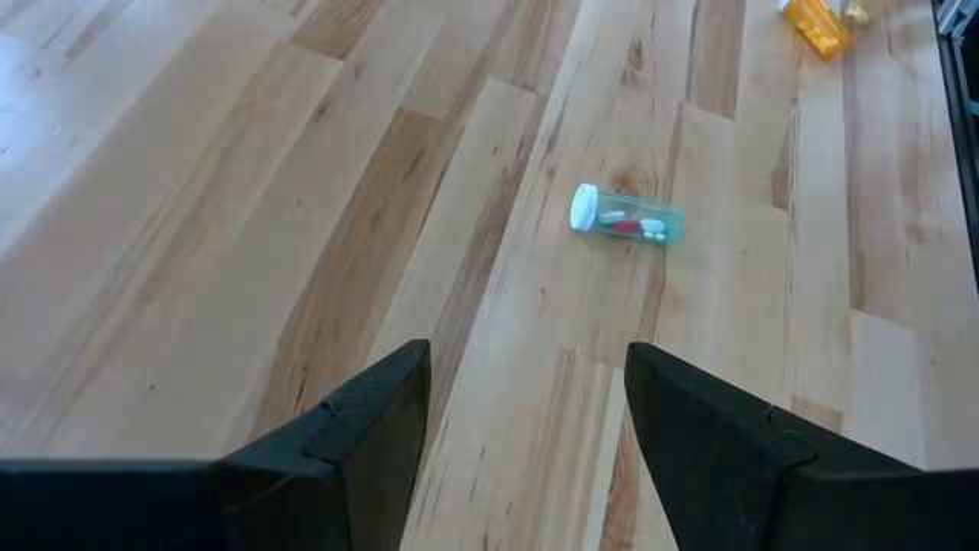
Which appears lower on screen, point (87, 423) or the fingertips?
point (87, 423)
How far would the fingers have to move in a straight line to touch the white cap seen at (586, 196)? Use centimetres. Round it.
about 19 centimeters
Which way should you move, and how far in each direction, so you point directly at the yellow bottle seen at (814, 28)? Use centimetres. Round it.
right: 25 centimeters and up: 11 centimeters
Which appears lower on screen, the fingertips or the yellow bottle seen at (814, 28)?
the fingertips
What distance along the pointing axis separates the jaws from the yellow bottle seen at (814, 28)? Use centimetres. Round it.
about 35 centimeters
